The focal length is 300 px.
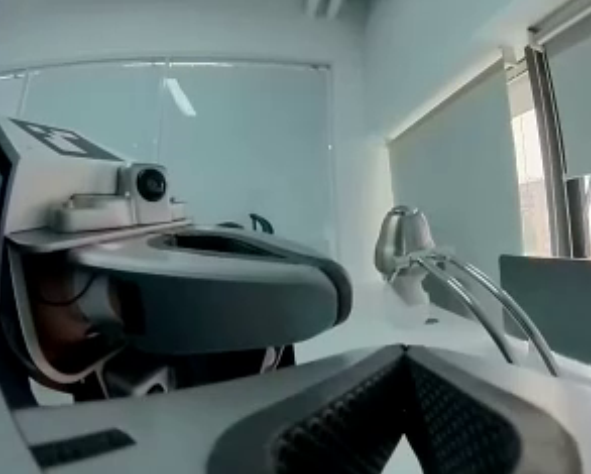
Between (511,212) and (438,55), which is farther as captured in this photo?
(438,55)

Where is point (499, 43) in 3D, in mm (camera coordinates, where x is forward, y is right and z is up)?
(780, 674, 702)

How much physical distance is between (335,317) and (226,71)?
2.312 metres

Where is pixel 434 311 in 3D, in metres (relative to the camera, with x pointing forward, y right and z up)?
(1.115, 0.531, -0.312)

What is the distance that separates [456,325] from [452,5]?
123.8 centimetres

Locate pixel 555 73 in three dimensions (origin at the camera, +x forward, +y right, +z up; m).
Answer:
(0.630, 0.778, 0.523)

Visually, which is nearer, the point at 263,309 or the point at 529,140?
the point at 263,309

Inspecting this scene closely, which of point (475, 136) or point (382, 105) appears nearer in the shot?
point (475, 136)

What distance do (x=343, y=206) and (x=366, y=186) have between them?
210 mm

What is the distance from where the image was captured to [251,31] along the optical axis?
199.6 cm

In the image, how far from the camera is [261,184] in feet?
6.839

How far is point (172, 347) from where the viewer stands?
0.298 feet

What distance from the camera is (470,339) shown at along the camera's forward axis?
776 mm

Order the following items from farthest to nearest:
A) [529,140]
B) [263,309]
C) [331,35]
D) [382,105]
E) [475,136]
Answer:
[331,35]
[382,105]
[475,136]
[529,140]
[263,309]

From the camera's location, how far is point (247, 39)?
1999 millimetres

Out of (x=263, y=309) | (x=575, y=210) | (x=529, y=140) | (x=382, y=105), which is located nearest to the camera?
(x=263, y=309)

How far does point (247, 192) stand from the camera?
82.09 inches

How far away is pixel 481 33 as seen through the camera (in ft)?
2.466

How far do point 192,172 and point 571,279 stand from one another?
208.9cm

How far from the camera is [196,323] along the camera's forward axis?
0.294 feet

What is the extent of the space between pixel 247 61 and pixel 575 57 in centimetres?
201.5

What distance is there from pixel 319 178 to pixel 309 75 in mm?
751

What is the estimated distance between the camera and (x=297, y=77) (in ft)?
6.722
